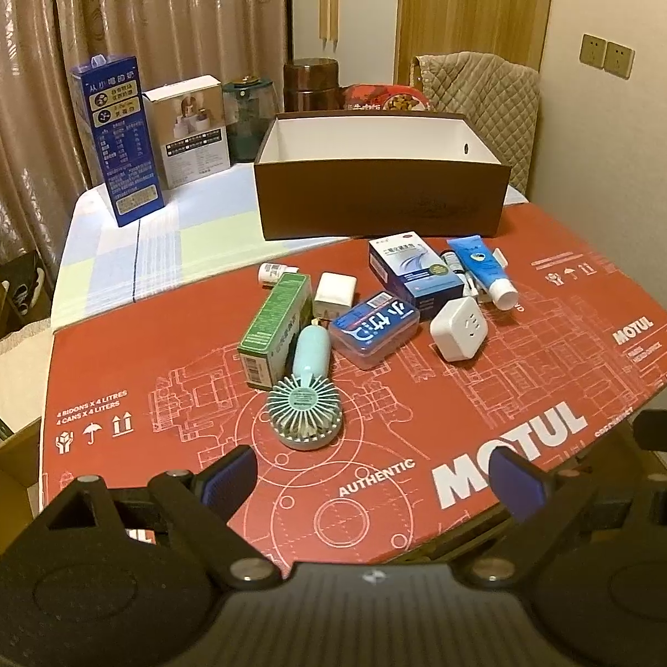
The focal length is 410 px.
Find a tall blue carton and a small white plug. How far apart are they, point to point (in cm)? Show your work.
Tall blue carton: pixel (107, 93), depth ≈ 42.4 cm
Small white plug: pixel (460, 326), depth ≈ 39.7 cm
Offset across the image ≈ 59.7 cm
Depth offset = 42.4 - 39.7 = 2.7 cm
Distance = sqrt(offset across the image^2 + depth offset^2) = sqrt(59.7^2 + 2.7^2) = 59.8 cm
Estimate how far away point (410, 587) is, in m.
0.056
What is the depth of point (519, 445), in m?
0.357
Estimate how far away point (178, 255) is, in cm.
53.7
